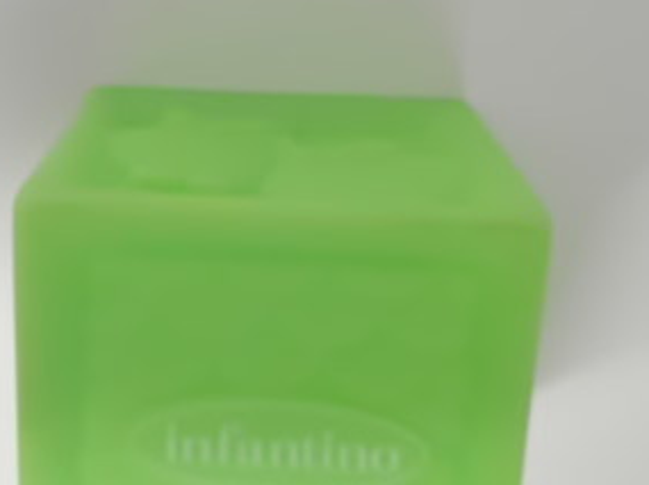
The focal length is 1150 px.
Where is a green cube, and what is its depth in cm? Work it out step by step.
Position in the image: (283, 290)
Edge pixels: (21, 370), (528, 386)
Apparent size = √((528 - 21)² + (386 - 370)²) = 507 px
True size ≈ 5.1 cm
Depth = focal length × true size / apparent size = 1150 × 5.1 / 507 = 11.6 cm
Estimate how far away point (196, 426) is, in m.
0.117
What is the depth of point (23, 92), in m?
0.162
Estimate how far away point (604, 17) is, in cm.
15.8
